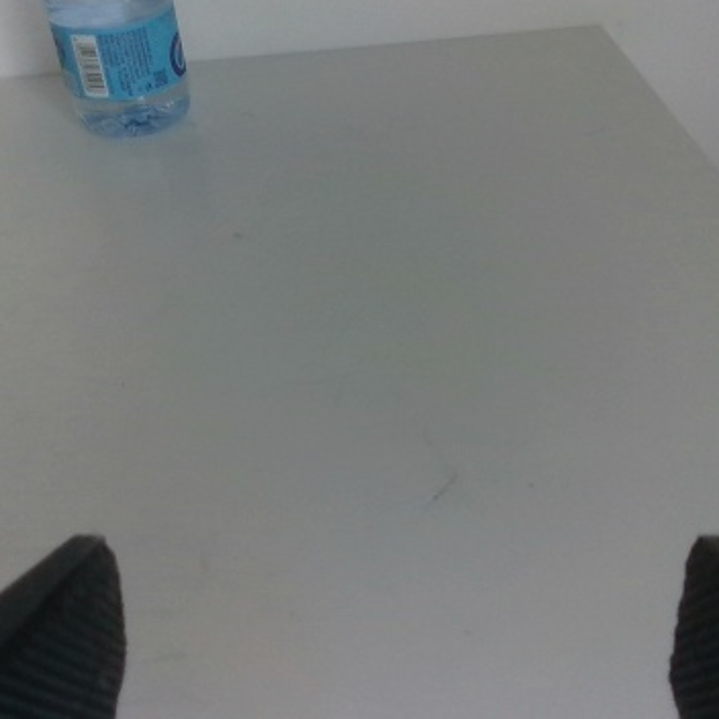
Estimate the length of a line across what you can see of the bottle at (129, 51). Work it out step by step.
True size ≈ 6.5 cm
Opposite edges: (62, 66), (180, 40)
Apparent size = √((180 - 62)² + (66 - 40)²) = 121 px
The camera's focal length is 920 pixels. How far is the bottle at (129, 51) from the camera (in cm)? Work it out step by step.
Depth = focal length · true size / apparent size = 920 · 6.5 / 121 = 49.4 cm
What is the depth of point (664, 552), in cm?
27.1
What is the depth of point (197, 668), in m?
0.25
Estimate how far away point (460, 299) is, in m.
0.38
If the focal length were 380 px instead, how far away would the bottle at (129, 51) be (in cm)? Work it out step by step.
Depth = focal length · true size / apparent size = 380 · 6.5 / 121 = 20.4 cm
